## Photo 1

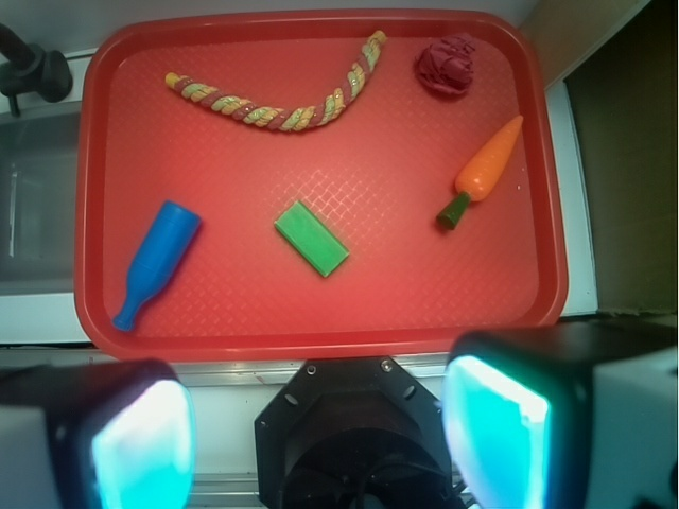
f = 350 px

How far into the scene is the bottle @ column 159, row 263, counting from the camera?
~27 centimetres

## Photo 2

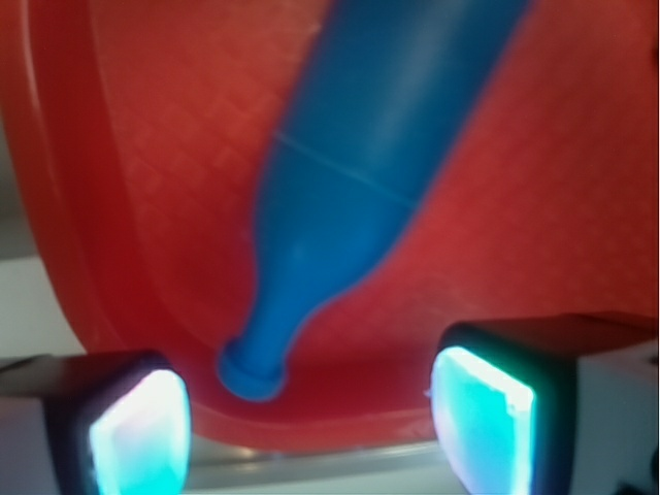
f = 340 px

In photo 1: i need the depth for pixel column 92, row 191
~28 centimetres

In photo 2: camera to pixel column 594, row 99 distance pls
~9 centimetres

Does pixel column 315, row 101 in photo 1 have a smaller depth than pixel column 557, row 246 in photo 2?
no

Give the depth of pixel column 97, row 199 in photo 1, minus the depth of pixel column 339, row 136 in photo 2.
21 centimetres

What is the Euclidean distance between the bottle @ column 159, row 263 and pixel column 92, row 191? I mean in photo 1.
~9 centimetres

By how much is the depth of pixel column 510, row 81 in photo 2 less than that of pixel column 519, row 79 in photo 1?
22 centimetres

